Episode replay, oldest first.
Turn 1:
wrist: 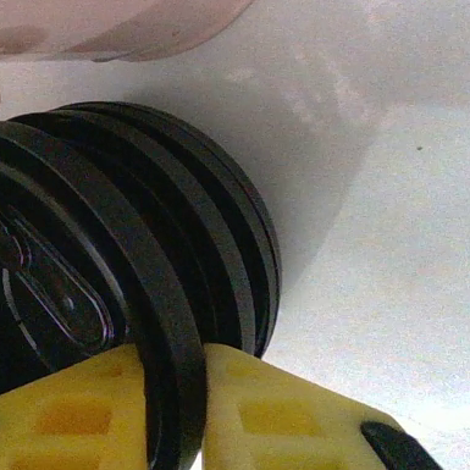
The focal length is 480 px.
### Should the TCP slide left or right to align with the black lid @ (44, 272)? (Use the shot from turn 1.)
Left

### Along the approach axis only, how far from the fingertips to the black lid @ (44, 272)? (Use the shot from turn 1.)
About 2.9 centimeters

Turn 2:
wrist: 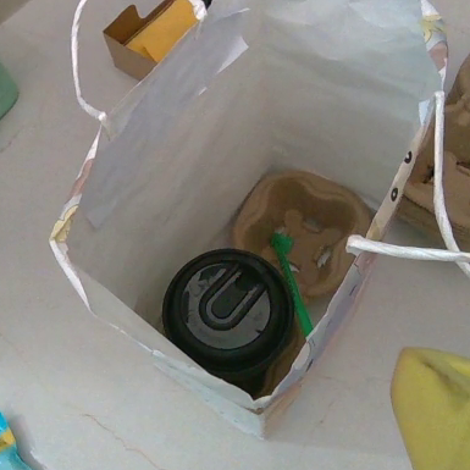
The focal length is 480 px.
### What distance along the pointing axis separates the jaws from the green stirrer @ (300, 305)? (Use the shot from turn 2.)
About 19.8 centimeters

